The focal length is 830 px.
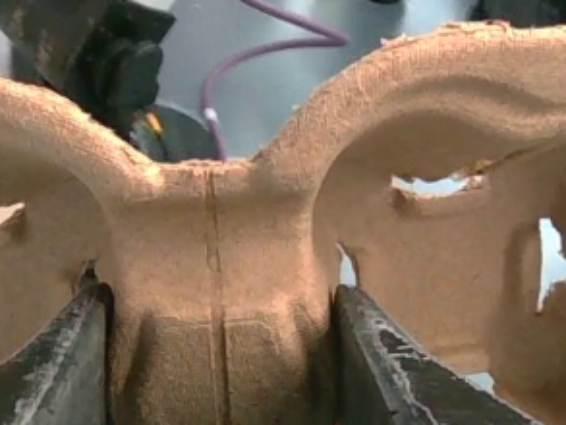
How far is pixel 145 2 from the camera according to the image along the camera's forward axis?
42.7 centimetres

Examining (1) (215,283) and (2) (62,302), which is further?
(2) (62,302)

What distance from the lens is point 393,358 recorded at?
107 mm

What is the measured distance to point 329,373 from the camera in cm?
13.2

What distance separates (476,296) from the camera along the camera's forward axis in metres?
0.172

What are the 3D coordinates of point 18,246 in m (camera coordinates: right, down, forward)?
(-0.050, 0.006, 0.154)

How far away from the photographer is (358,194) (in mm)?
155

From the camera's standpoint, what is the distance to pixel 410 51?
124mm

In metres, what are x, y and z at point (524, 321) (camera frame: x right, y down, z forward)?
(0.050, 0.023, 0.175)

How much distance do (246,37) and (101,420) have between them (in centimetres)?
60.2

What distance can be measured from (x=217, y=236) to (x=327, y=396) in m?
0.031

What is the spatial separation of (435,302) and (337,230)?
0.096 feet

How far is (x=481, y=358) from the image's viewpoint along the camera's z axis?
17.5cm

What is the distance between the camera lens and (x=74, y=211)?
0.485ft

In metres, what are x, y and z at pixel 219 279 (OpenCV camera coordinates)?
(-0.010, 0.010, 0.126)

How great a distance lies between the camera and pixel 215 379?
126 millimetres

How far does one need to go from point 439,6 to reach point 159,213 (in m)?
0.733

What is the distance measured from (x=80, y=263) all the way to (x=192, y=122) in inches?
17.62
